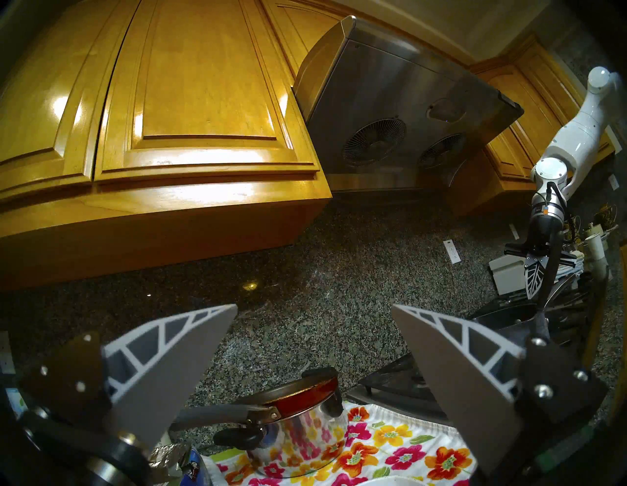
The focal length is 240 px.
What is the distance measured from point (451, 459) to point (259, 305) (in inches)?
20.81

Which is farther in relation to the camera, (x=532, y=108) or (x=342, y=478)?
(x=532, y=108)

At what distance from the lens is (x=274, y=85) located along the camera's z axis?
549 mm

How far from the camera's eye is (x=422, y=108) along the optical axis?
636 mm

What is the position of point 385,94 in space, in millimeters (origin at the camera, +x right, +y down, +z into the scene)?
(180, -372, 553)

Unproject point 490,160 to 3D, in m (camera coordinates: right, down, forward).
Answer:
(0.802, -0.378, 0.971)

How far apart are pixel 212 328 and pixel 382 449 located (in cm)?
38.8

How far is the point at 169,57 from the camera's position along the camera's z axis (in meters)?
0.451

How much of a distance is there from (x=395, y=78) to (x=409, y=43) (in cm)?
8.4

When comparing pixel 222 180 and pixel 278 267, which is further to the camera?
pixel 278 267

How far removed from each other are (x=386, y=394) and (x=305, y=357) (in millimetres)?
235

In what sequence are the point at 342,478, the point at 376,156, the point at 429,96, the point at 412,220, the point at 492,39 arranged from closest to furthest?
the point at 342,478 < the point at 429,96 < the point at 376,156 < the point at 412,220 < the point at 492,39

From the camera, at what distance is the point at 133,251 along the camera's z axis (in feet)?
1.510

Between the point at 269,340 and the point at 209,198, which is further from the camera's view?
the point at 269,340

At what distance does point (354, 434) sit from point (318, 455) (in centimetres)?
9.6

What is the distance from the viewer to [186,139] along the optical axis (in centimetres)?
40.5

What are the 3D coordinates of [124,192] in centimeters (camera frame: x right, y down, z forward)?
(-30.6, -8.4, 34.7)

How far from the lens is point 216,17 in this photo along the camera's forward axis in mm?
572

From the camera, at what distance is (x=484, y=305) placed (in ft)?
3.351

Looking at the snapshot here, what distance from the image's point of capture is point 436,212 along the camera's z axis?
1.108m

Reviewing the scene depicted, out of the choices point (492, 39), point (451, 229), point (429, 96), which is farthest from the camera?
point (492, 39)

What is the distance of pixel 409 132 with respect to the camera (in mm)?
728

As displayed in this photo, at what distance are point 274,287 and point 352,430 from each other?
39.6 cm
